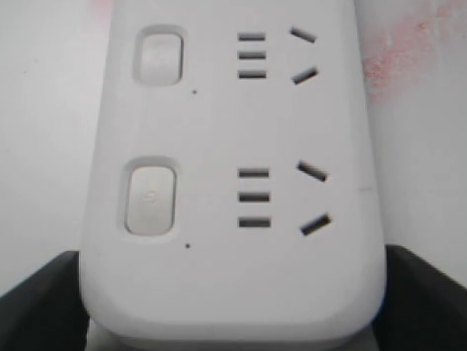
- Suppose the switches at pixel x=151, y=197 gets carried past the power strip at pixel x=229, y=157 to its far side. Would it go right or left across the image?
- right
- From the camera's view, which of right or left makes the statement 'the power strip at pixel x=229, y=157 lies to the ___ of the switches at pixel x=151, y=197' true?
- right
